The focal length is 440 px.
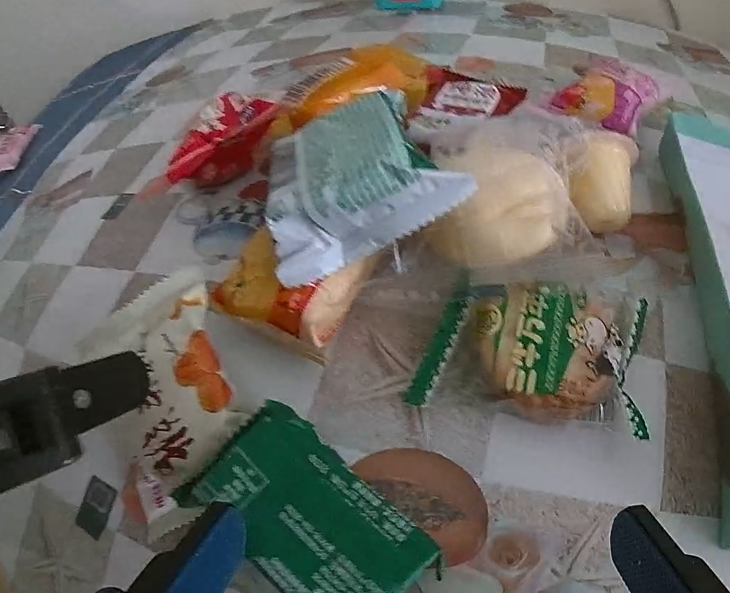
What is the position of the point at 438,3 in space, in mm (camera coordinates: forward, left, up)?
(415, -67, 336)

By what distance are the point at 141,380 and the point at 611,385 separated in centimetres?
15.8

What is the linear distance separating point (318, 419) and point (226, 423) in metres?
0.035

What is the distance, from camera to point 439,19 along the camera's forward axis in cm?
39.0

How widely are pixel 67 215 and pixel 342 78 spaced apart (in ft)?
0.772

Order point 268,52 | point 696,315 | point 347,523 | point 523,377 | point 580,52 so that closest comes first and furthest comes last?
point 347,523, point 523,377, point 696,315, point 580,52, point 268,52

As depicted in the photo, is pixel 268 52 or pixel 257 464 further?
pixel 268 52

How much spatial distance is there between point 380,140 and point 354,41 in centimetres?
30.1

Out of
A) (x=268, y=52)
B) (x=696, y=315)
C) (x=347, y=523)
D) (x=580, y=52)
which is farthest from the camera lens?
(x=268, y=52)

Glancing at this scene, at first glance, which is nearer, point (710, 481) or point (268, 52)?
point (710, 481)

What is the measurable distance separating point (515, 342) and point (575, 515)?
0.063 meters

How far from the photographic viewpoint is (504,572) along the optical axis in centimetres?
11.6

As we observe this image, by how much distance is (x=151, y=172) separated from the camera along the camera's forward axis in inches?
11.50

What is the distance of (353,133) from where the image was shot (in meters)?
0.151

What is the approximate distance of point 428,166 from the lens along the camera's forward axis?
0.141 m

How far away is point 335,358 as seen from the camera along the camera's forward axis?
17.3 cm

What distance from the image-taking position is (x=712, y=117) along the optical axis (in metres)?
0.249

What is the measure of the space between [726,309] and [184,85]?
46.8 cm

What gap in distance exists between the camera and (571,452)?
13.5 centimetres

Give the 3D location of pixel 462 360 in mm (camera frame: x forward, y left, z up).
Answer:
(163, -37, -24)

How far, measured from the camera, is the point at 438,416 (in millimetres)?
152

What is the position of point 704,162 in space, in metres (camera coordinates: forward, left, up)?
(0.204, -0.200, 0.094)

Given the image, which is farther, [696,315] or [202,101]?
[202,101]
